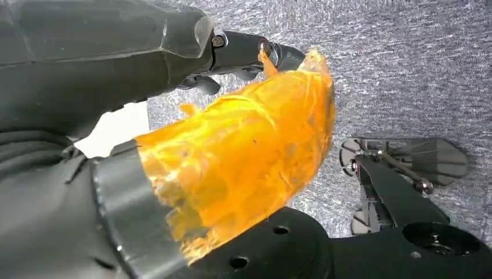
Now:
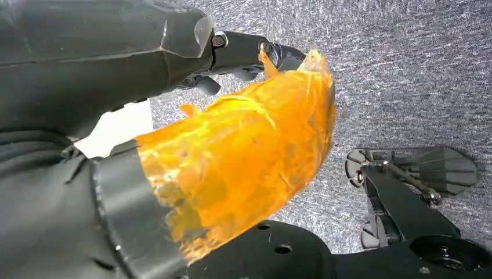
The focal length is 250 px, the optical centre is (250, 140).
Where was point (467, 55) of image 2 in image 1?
[468, 47]
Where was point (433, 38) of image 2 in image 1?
[435, 28]
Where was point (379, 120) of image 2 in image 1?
[375, 110]
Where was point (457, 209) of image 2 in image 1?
[445, 200]
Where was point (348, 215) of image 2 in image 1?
[339, 202]
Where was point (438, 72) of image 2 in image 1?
[437, 63]
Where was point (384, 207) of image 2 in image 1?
[378, 195]
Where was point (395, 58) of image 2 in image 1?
[396, 48]
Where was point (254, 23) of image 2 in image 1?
[254, 5]
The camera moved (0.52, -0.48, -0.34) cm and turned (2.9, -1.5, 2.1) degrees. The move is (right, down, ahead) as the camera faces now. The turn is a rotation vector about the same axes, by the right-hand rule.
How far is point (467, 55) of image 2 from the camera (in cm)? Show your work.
Same point in image 1: (468, 47)
Lens distortion: small
Without the rotation = (468, 47) rotated by (-2.9, 1.5, -2.1) degrees = (472, 51)
Shift in x = 472 - 467 = 5 px, too small to triangulate
Depth by eye ≈ 41.1 cm
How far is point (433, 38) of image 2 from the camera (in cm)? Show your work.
Same point in image 1: (435, 28)
Lens distortion: small
Without the rotation = (435, 28) rotated by (-2.9, 1.5, -2.1) degrees = (437, 34)
Shift in x = 437 - 433 = 4 px, too small to triangulate
Depth by eye ≈ 43.6 cm
